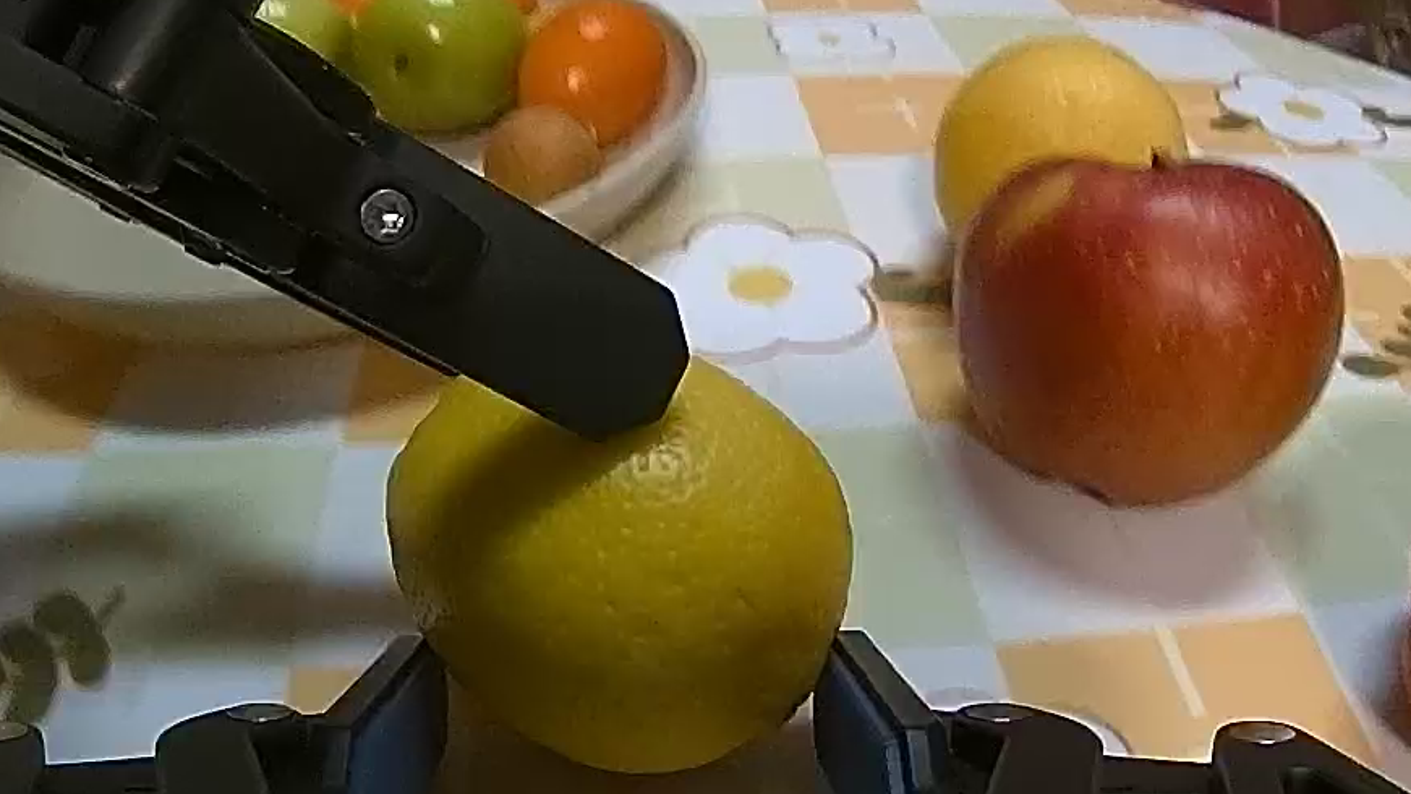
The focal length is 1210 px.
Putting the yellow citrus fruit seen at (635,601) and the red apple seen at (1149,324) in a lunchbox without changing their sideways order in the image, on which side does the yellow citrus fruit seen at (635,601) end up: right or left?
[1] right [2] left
2
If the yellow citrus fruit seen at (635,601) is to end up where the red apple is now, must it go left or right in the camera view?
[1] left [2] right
2
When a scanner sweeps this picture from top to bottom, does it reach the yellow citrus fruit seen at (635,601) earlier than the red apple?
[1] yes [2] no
2
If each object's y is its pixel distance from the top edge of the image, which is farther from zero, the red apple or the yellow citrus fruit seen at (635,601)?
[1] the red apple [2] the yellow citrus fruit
2
